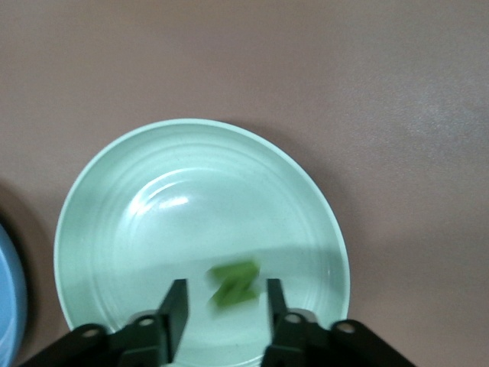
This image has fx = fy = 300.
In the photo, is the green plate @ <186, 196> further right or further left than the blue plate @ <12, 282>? right
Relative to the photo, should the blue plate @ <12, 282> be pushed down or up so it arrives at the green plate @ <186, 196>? up
